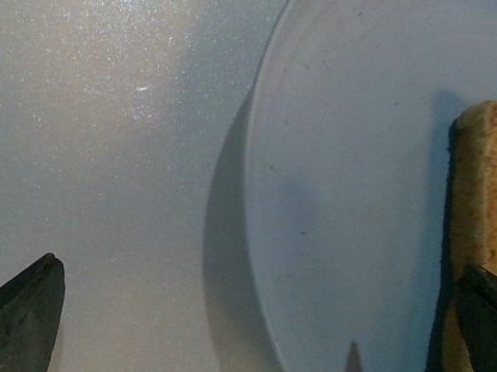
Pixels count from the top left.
> Tell me which way, left or right, the TCP should go for the plate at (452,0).
right
> In the camera's picture, would you move the gripper up or down to point at the plate?
up
> Is the plate beyond where the jaws end up after a 40 mm advance along their pointing direction? Write 1 for yes and 0 for no.
1
